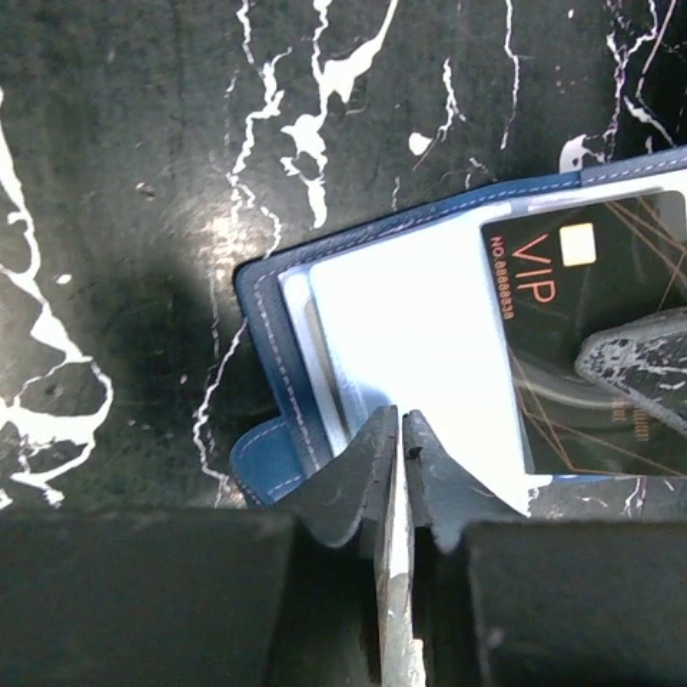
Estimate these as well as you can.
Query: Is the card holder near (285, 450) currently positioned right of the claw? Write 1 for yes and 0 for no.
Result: 0
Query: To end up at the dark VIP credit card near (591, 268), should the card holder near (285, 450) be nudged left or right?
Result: Right
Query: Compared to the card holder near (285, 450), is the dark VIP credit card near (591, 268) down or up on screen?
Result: Up
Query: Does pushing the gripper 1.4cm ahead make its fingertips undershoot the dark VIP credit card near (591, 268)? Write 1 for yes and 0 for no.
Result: 1
